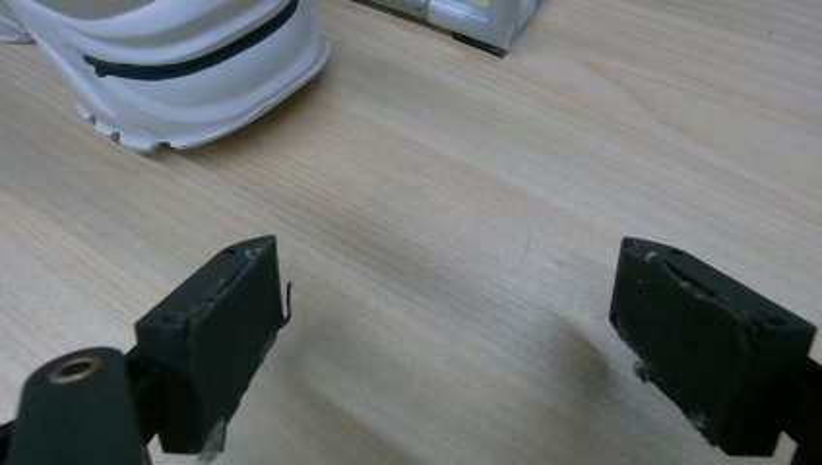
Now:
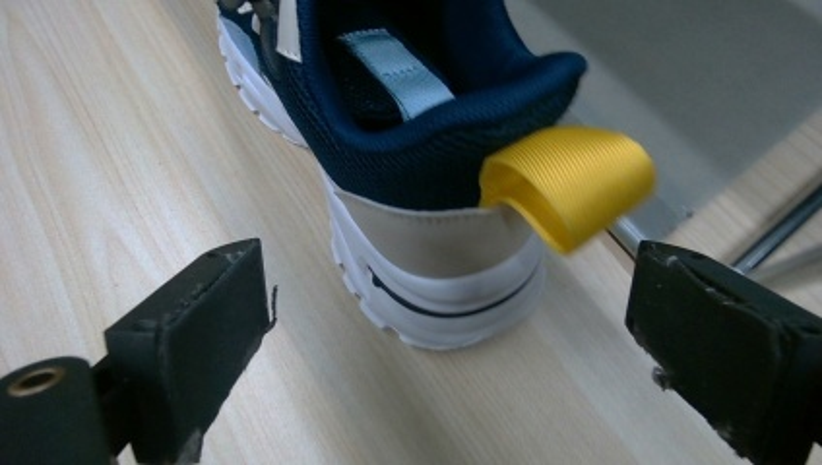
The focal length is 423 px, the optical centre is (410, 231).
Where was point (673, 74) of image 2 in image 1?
out of view
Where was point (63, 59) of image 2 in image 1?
out of view
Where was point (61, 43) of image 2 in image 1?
out of view
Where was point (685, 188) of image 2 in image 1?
out of view
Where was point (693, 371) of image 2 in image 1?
on the gripper
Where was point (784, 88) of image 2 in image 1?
out of view
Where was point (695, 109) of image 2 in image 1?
out of view
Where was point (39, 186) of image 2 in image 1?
out of view
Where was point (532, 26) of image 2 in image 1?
out of view
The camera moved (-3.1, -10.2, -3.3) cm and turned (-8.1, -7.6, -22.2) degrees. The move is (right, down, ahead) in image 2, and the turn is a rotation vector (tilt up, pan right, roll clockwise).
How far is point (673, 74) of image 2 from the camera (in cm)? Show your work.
Match in image 1: out of view, so can't triangulate
Depth ≈ 22.2 cm
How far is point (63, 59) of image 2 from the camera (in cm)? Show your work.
Match in image 1: out of view, so can't triangulate
Depth ≈ 20.8 cm
